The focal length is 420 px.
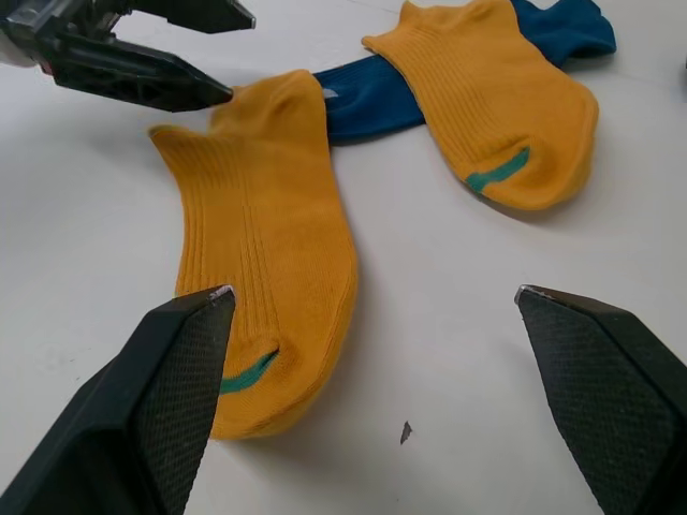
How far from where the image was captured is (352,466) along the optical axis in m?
0.125

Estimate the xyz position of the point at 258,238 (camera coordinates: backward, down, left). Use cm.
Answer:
(-18.5, -0.7, 3.7)

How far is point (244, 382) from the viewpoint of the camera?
140 millimetres

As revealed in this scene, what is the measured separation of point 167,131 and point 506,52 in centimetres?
19.9

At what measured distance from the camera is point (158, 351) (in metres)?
0.066

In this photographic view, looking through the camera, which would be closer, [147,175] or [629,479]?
[629,479]

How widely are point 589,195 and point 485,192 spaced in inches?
1.71

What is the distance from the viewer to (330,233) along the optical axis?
0.182 metres

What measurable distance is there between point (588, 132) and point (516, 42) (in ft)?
0.323

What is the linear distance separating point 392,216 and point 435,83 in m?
0.096

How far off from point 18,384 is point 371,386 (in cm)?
13.8

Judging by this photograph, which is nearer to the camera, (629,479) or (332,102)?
(629,479)

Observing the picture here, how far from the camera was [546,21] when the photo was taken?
25.7 centimetres

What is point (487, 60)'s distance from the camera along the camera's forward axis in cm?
23.8

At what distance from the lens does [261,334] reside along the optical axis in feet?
0.492

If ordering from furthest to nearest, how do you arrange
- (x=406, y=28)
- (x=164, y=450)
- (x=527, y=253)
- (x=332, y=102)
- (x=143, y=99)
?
1. (x=406, y=28)
2. (x=332, y=102)
3. (x=143, y=99)
4. (x=527, y=253)
5. (x=164, y=450)

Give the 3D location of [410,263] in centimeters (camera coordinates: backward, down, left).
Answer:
(-17.0, 0.3, -2.7)

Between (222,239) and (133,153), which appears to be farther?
(133,153)

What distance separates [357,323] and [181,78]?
0.139 meters

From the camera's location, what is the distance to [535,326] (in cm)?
9.6

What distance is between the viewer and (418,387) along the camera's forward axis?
13.6 centimetres

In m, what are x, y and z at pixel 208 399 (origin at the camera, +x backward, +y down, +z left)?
(-0.084, 0.029, 0.027)

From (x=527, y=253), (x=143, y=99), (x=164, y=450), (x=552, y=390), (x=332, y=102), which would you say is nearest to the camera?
(x=164, y=450)
